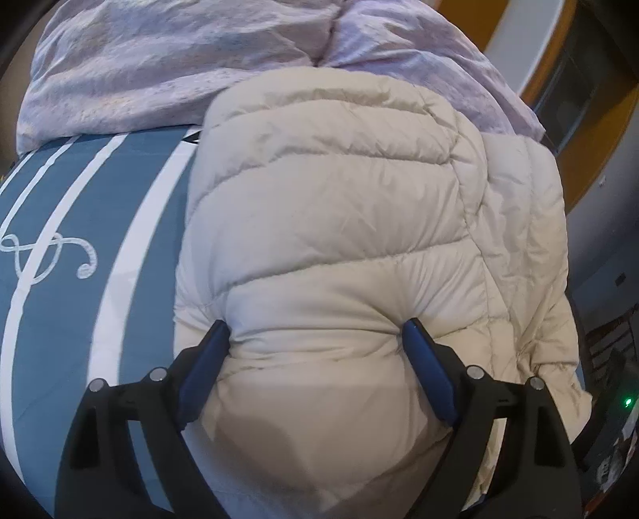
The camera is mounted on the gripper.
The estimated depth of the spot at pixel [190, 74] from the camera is 24.3 cm.
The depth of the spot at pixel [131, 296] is 14.5 cm.
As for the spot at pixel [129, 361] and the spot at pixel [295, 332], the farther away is the spot at pixel [129, 361].
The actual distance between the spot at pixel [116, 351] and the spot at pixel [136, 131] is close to 33.1 cm.
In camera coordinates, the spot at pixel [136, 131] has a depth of 26.2 cm.
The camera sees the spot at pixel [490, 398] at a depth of 5.4 cm.
